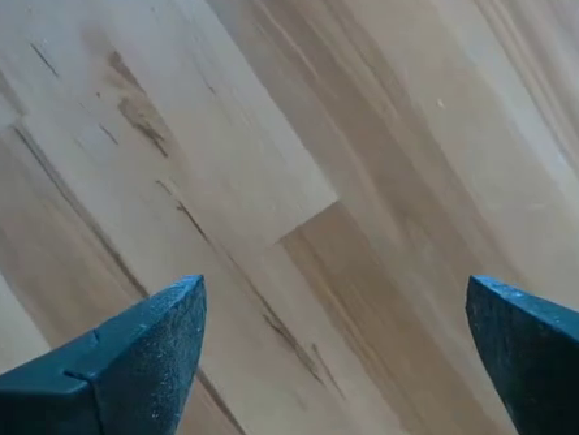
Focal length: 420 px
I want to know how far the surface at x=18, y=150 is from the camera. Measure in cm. Depth: 17.5 centimetres.
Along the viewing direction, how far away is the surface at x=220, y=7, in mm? Approximately 186 millimetres.
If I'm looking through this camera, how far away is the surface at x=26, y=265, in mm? It's 172 millimetres away.
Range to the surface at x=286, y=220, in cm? That's 18.1 centimetres.
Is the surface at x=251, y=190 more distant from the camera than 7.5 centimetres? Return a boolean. True
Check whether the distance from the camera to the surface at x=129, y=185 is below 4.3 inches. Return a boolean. False
